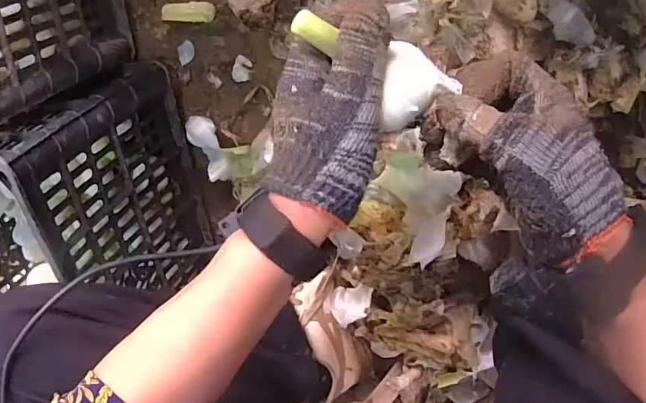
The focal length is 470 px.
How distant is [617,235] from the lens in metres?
0.209

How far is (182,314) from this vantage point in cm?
23.9

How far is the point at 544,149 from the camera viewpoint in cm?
21.4

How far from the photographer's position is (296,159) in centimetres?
24.4

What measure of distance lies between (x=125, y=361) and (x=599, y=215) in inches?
10.51

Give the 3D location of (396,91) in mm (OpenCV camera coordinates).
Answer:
(42, -61, 254)

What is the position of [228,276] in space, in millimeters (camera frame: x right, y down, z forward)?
(-50, 40, 244)

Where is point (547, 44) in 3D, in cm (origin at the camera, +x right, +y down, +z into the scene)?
(18.7, -12.8, 33.8)

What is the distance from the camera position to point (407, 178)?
1.233 ft

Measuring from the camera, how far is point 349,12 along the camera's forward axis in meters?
0.239

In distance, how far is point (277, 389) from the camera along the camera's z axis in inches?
17.56

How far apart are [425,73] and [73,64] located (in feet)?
1.121

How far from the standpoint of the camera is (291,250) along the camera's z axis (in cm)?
25.5

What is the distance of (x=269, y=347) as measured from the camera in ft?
1.512
